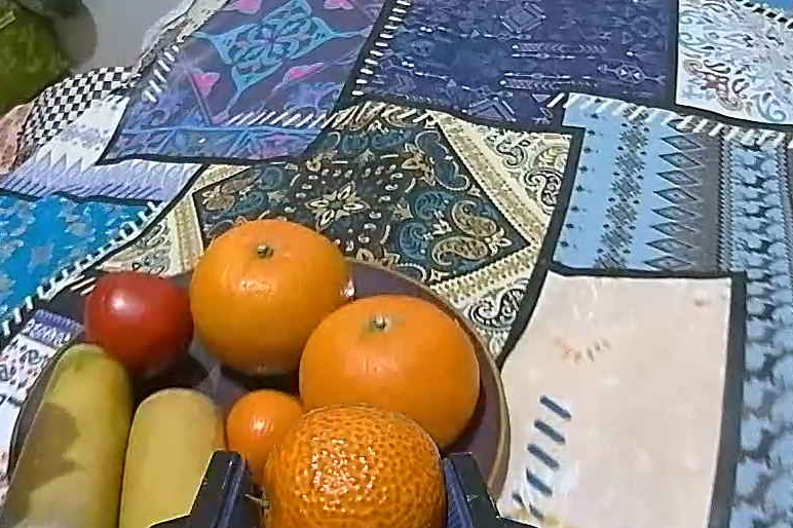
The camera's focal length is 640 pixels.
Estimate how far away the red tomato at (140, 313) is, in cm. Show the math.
Real size ~ 4.0 cm
Endpoints: (123, 366), (154, 275)
Apparent size = sqrt((154 - 123)**2 + (366 - 275)**2) = 96 px
Distance = focal length * real size / apparent size = 640 * 4.0 / 96 = 26.7 cm
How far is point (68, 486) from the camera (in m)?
0.176
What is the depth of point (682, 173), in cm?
30.6
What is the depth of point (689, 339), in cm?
21.6
